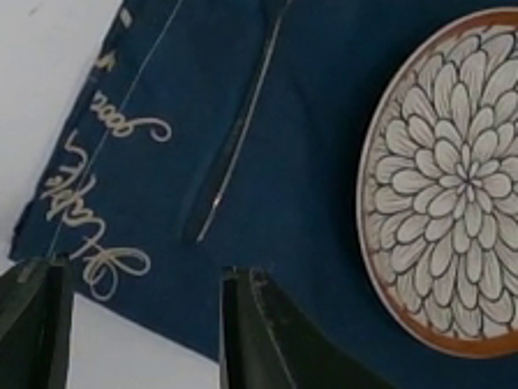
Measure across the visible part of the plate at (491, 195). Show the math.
True span: about 20.5 cm
Edge pixels: (493, 10), (493, 355)
Span in the image = 355 - 10 = 345 px
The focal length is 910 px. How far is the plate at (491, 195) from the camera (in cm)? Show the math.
Depth = focal length * true span / span in the image = 910 * 20.5 / 345 = 54.1 cm
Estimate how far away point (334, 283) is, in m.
0.532
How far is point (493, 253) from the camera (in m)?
0.571
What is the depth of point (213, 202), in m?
0.495
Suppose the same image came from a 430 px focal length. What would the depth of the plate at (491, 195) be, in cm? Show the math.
Depth = focal length * true span / span in the image = 430 * 20.5 / 345 = 25.6 cm
